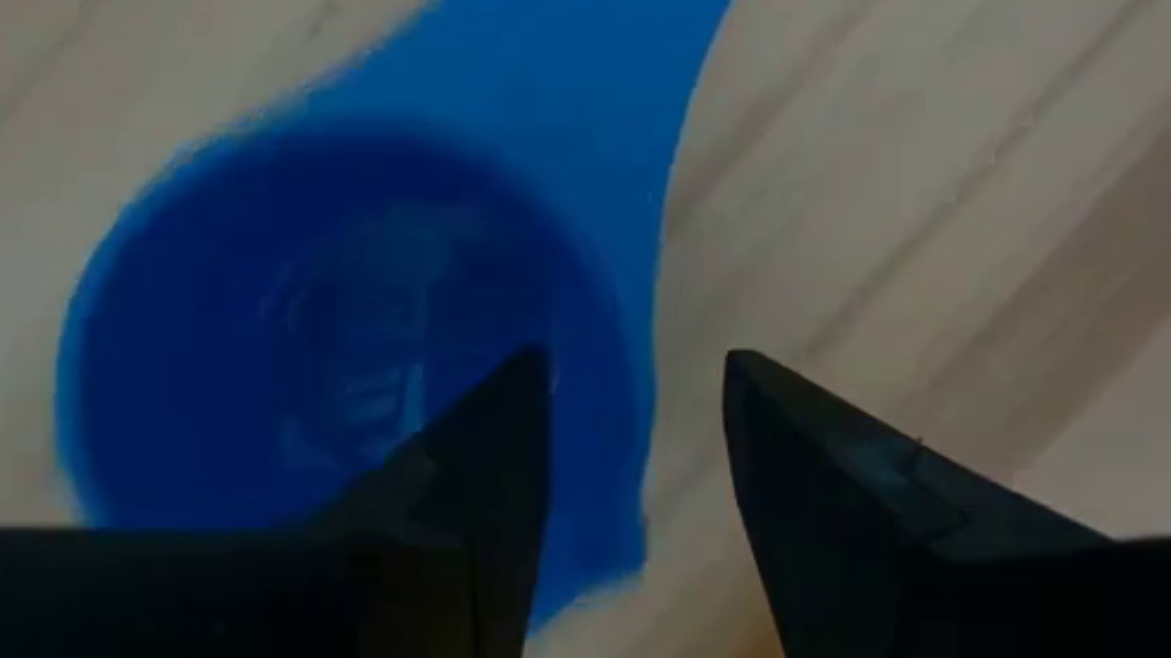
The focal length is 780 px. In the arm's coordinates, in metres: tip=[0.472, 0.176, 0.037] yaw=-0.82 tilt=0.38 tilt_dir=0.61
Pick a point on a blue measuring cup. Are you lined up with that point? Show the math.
Blue measuring cup: at (401, 230)
Going straight down, the gripper lands at: (624, 364)
Gap right in the image ≈ -0.041 m
Gap up in the image ≈ 0.025 m
Image right, in the arm's axes = (cos(yaw), sin(yaw)) = (cos(-0.82), sin(-0.82)) = (0.682, -0.731)
Image up, in the arm's axes = (-sin(yaw), cos(yaw)) = (0.731, 0.682)
Move = gap right * image right + gap up * image up = -0.041 * (0.682, -0.731) + 0.025 * (0.731, 0.682) = (-0.010, 0.047) m
Target = tip + move = (0.472, 0.176) + (-0.010, 0.047) = (0.462, 0.223) m
Distance to move = sqrt((-0.010)^2 + 0.047^2) = 0.048 m
Lined up (within 0.02 m)? 0.048 >= 0.02, so no
